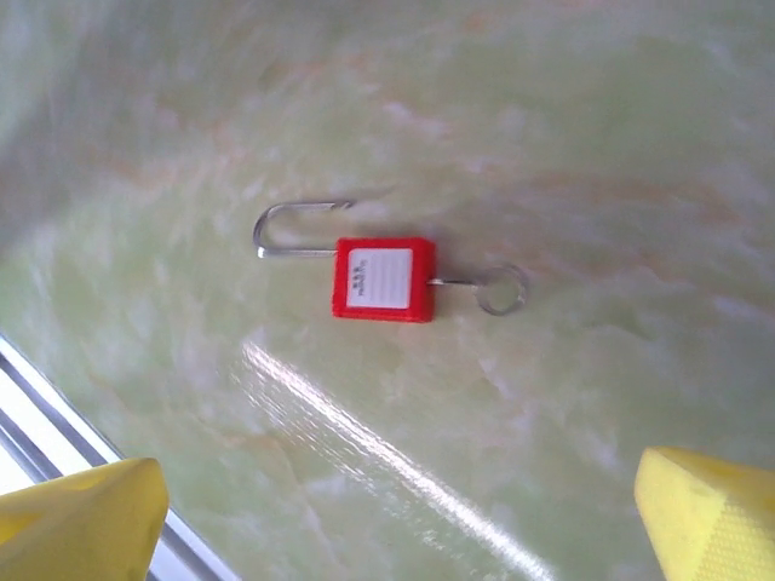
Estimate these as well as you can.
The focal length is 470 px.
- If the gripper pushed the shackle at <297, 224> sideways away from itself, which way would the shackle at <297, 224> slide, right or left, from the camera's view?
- Left
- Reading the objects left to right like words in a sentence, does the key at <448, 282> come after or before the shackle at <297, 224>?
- After
